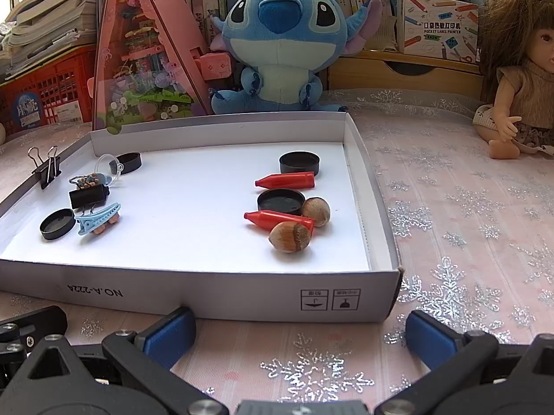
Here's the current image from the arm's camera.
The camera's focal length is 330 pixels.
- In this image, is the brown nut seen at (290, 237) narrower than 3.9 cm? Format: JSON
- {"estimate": true}
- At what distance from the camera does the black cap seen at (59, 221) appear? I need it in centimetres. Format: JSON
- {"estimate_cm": 22.2}
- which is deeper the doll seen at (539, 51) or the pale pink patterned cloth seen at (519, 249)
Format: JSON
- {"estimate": "doll"}
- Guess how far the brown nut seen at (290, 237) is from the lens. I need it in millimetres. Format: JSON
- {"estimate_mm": 189}
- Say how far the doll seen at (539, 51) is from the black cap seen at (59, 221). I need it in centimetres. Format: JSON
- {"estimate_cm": 54.4}
